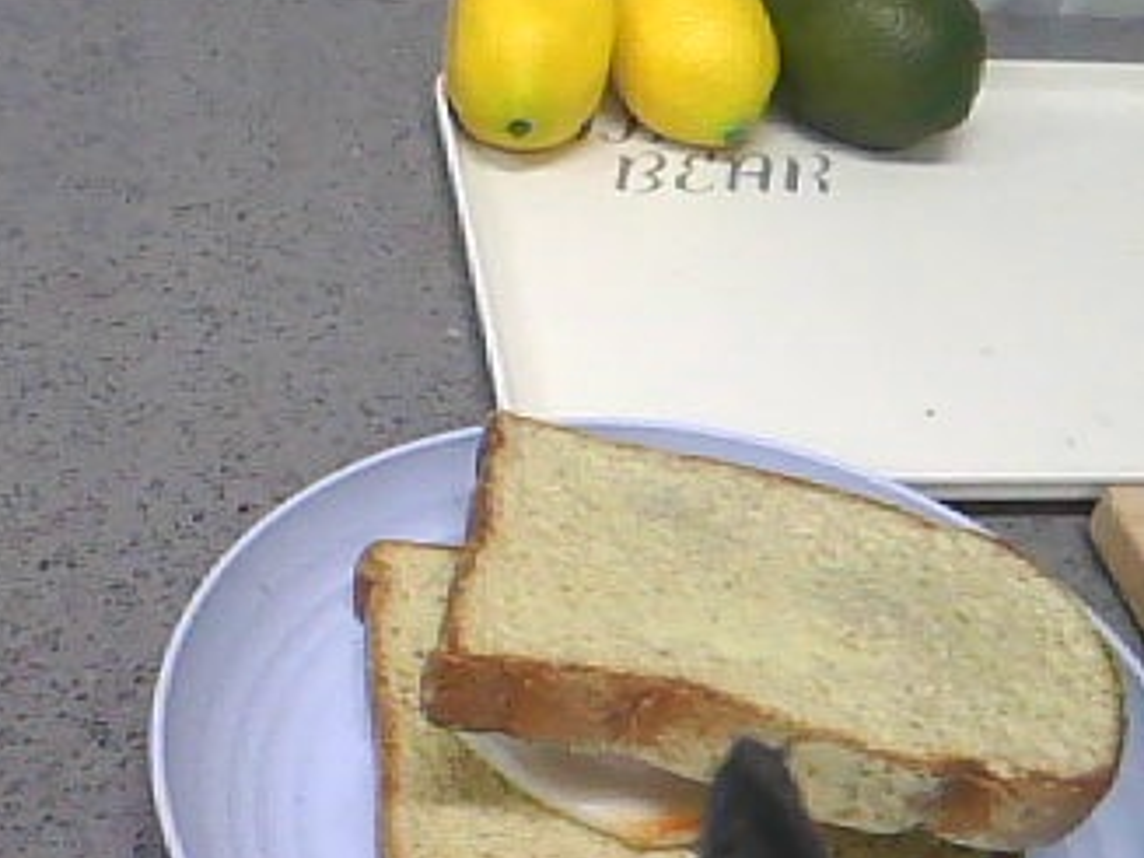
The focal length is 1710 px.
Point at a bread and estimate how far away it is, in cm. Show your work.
Pixel: (655, 600)
Edges: (464, 561), (1121, 729)
Apparent span = sqrt((1121 - 464)^2 + (729 - 561)^2) = 678 px
Actual span ≈ 13.8 cm
Distance from the camera = focal length * actual span / apparent span = 1710 * 13.8 / 678 = 34.8 cm
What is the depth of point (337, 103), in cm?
65.7
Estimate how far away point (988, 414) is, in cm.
51.6
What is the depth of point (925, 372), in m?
0.53
